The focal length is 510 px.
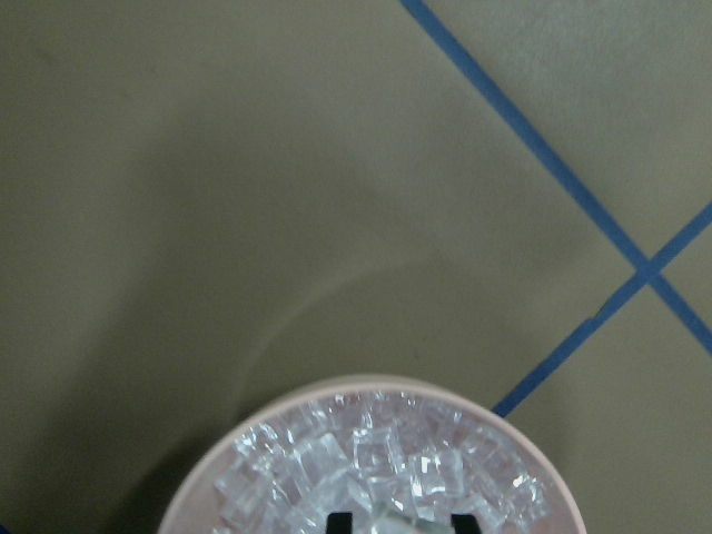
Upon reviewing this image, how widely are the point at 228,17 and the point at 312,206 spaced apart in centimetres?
11.7

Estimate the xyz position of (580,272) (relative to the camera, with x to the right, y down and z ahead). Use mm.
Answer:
(138, 4, 318)

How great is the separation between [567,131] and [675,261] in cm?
10.7

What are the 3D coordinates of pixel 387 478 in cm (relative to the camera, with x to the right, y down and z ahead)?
(1.6, 11.2, 26.9)

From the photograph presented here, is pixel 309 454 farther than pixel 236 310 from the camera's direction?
No

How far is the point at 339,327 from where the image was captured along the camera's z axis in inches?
12.41

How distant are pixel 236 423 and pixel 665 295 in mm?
280

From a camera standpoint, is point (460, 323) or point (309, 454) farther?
point (460, 323)

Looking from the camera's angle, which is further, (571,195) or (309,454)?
(571,195)

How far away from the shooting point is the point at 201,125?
29.9 cm

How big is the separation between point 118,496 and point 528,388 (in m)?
0.265

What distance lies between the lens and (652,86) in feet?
1.010

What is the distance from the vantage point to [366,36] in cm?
29.8

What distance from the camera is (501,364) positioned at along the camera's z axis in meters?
0.322

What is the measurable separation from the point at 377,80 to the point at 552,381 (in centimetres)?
21.4

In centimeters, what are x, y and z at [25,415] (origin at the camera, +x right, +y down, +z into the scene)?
(-20.2, 9.1, 31.2)

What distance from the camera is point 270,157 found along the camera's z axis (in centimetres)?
30.3

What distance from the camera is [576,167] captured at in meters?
0.311

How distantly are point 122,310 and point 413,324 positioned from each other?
0.175 meters

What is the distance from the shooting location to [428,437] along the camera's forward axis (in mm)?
273

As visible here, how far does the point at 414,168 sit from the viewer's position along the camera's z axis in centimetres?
30.7
